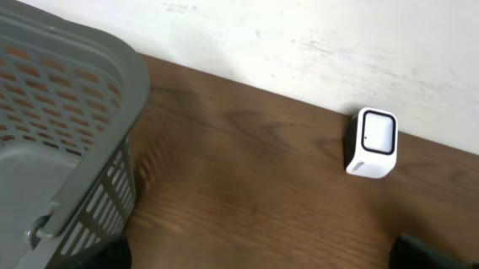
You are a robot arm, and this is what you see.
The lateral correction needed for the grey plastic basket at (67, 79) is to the left.
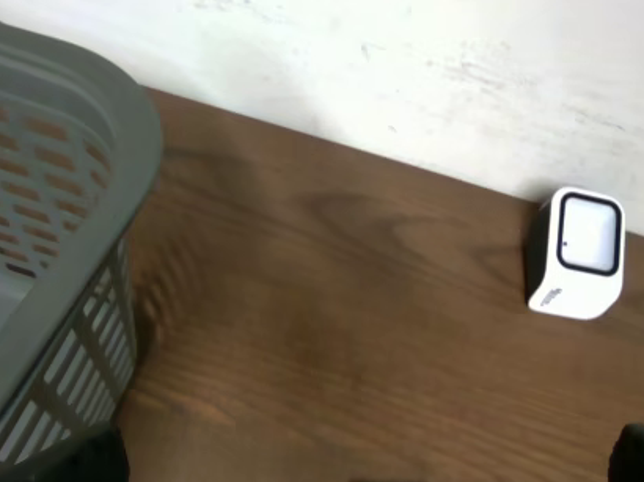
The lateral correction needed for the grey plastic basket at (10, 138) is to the left.
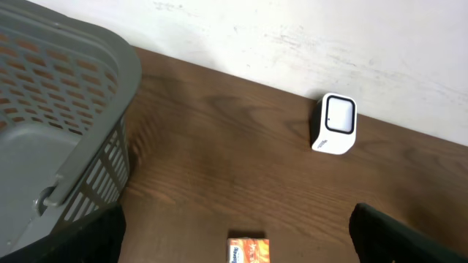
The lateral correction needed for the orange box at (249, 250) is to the right.
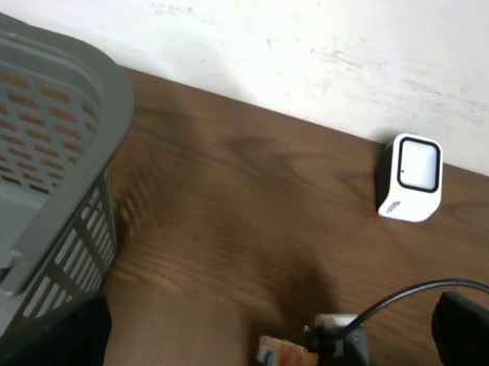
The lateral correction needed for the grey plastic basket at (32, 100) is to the left.
